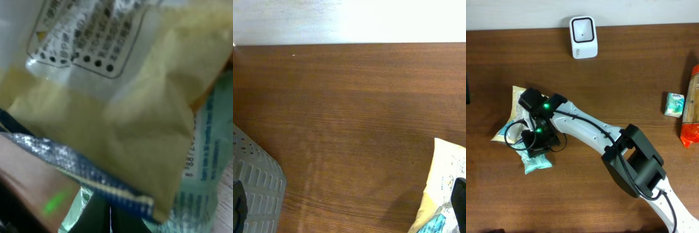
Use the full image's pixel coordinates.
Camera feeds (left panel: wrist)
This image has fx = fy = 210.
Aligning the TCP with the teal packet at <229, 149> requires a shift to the right.
